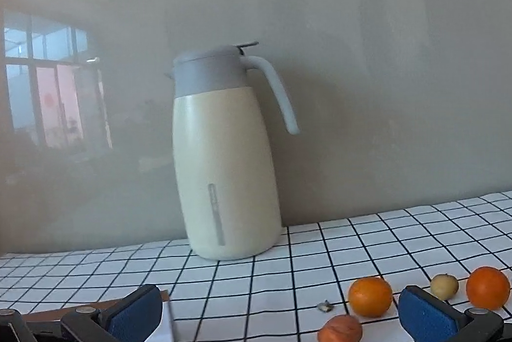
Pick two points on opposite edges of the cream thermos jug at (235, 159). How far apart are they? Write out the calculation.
True span ≈ 27.2 cm
Opposite edges: (235, 46), (236, 258)
Apparent span = √((236 - 235)² + (258 - 46)²) = 212 px
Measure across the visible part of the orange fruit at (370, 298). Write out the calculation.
True span ≈ 3.6 cm
Opposite edges: (370, 276), (370, 317)
Apparent span = 317 - 276 = 41 px
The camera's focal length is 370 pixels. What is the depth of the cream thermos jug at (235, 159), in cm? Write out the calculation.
Distance from the camera = focal length × true span / apparent span = 370 × 27.2 / 212 = 47.5 cm
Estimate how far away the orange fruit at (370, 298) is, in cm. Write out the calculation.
Distance from the camera = focal length × true span / apparent span = 370 × 3.6 / 41 = 32.5 cm
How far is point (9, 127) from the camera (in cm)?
53.8
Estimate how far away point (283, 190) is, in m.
0.572
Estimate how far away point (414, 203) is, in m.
0.582
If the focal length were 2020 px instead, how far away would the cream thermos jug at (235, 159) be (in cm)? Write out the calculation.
Distance from the camera = focal length × true span / apparent span = 2020 × 27.2 / 212 = 259.2 cm
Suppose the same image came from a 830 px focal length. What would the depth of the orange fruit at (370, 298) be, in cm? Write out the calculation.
Distance from the camera = focal length × true span / apparent span = 830 × 3.6 / 41 = 72.9 cm
